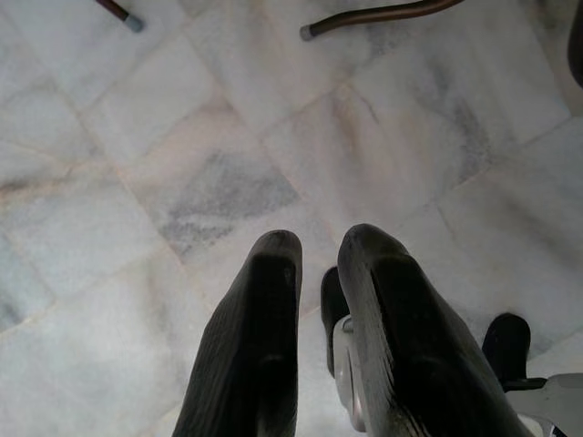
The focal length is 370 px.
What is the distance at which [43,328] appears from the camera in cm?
69.5

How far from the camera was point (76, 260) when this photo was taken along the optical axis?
0.703 meters

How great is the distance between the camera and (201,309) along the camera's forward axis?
2.253ft

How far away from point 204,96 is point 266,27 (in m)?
0.182

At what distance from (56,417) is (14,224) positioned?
14.62 inches

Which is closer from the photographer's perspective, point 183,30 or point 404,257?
point 404,257

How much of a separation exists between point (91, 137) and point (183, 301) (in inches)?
14.53

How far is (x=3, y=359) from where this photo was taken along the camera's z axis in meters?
0.692

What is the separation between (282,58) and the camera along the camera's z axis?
72.1 cm

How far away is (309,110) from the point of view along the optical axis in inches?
27.93

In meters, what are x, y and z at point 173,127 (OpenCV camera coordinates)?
(-0.236, -0.173, 0.717)

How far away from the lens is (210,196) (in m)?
0.702

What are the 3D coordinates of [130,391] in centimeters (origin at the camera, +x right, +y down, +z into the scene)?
(-30.4, 32.1, 68.1)

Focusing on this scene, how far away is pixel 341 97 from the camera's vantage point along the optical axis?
710mm

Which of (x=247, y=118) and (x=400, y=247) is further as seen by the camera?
(x=247, y=118)

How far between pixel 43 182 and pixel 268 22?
21.26 inches

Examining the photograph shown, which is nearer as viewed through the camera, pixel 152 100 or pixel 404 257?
pixel 404 257

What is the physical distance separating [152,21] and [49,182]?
37.8 centimetres

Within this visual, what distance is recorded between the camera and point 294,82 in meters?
0.716

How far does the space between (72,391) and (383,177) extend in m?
0.702

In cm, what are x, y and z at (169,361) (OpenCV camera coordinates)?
(-23.2, 26.7, 68.2)
